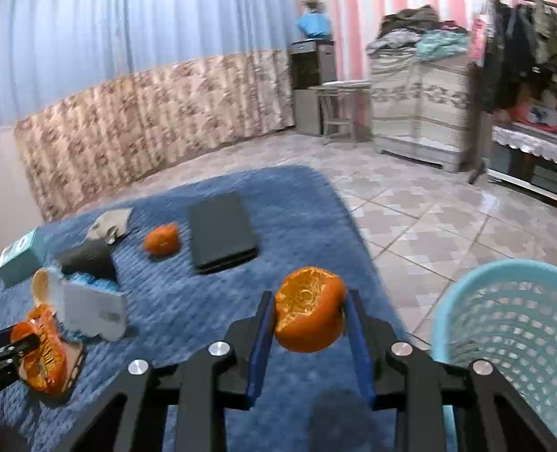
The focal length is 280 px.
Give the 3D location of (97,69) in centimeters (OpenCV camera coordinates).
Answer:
(-154.0, -127.0, 163.0)

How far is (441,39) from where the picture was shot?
48.81 inches

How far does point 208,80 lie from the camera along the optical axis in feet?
7.582

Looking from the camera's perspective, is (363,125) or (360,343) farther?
(363,125)

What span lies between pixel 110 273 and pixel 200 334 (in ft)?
0.495

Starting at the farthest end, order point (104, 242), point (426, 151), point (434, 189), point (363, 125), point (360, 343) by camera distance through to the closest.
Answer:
point (363, 125) > point (426, 151) > point (434, 189) > point (104, 242) > point (360, 343)

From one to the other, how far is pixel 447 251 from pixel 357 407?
3.430 feet

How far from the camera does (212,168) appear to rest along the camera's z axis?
2228 mm

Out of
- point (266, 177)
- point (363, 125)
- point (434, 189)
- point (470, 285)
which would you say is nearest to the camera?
point (470, 285)

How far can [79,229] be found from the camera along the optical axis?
0.427m

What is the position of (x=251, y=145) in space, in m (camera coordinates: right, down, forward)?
(-0.286, -0.811, 2.683)

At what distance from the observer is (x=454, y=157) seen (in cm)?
156.5

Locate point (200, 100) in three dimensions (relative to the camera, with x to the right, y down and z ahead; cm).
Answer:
(-76.9, -118.7, 236.4)

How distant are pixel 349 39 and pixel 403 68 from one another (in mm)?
1036

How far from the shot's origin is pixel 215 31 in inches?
82.52

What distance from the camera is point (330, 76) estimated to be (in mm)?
2459

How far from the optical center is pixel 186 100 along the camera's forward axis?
228.4 cm

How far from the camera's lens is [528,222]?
3.344ft

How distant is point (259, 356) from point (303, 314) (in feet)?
0.100

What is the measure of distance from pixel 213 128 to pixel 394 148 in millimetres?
1717

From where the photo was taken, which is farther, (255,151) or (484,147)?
(255,151)

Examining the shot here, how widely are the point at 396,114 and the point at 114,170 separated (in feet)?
7.714

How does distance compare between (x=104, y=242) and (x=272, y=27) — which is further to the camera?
(x=272, y=27)
